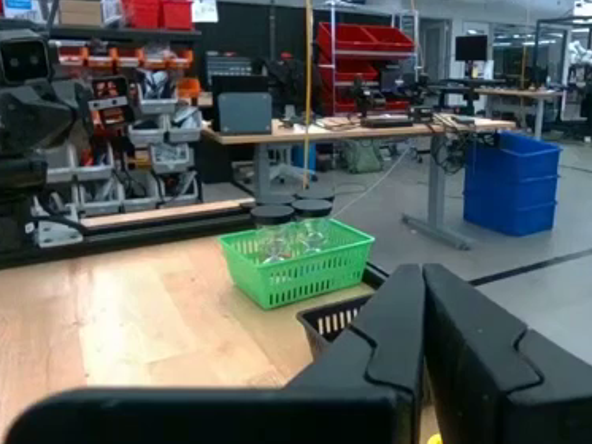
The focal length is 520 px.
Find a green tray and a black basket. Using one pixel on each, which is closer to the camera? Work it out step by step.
Green tray: pixel (276, 283), depth ~ 54.7 cm
Black basket: pixel (326, 319), depth ~ 44.2 cm
Comparison: 44.2 < 54.7
Answer: black basket
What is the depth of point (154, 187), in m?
2.262
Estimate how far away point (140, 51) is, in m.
2.126
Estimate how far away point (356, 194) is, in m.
4.246
